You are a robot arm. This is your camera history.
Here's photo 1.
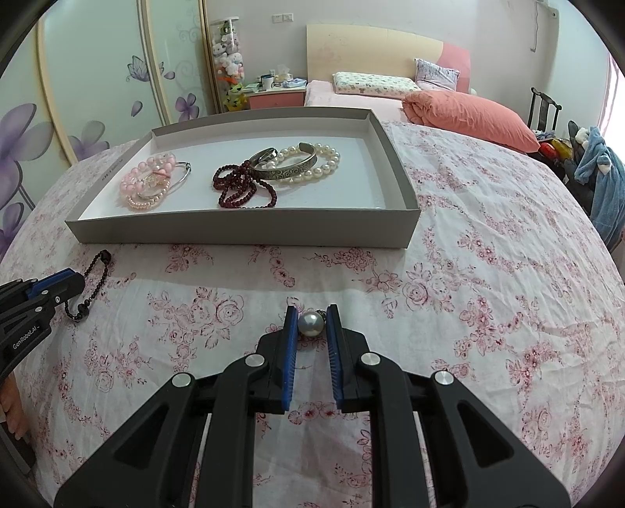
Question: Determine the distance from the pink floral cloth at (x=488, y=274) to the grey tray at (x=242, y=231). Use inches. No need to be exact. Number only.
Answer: 7

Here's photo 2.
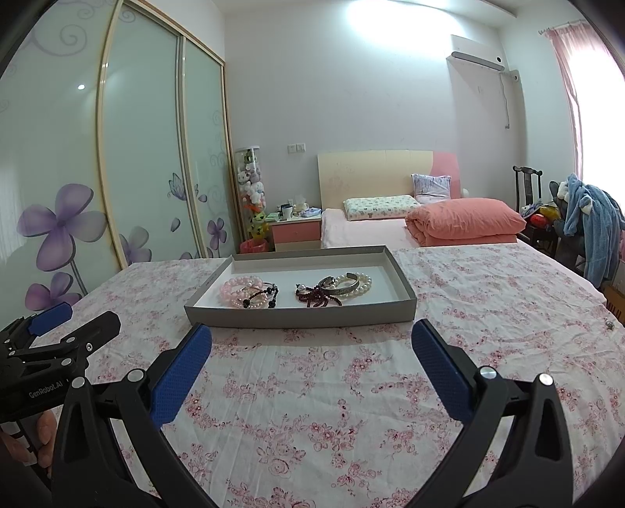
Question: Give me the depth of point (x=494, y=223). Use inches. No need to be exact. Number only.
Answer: 42

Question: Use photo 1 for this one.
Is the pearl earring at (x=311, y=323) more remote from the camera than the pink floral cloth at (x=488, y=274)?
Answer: No.

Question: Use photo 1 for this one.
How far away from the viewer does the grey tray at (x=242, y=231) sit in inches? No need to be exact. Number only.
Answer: 6

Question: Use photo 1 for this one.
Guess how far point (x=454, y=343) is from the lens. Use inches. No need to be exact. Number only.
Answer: 4

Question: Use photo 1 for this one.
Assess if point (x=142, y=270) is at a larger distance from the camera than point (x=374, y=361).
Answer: Yes.

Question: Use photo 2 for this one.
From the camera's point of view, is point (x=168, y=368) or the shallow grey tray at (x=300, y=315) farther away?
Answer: shallow grey tray at (x=300, y=315)

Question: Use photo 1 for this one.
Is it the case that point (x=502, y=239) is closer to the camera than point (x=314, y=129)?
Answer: Yes.

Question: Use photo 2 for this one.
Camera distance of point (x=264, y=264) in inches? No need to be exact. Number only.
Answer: 19

